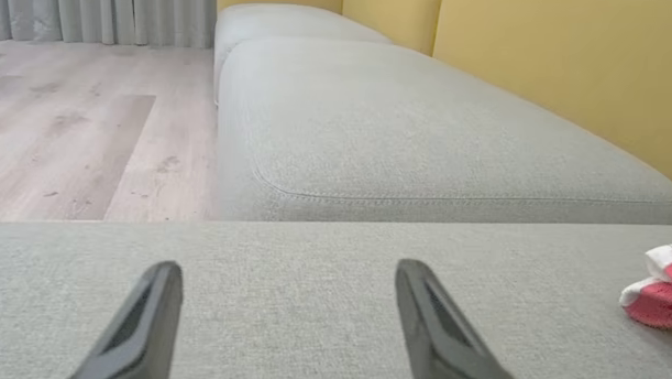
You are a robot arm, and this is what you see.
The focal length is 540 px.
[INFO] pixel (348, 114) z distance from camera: 76 cm
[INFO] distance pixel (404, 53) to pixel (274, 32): 45 cm
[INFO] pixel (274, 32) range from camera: 167 cm
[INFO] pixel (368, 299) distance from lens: 30 cm
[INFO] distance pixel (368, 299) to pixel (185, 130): 167 cm
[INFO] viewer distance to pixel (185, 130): 186 cm
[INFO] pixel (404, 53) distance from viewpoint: 143 cm
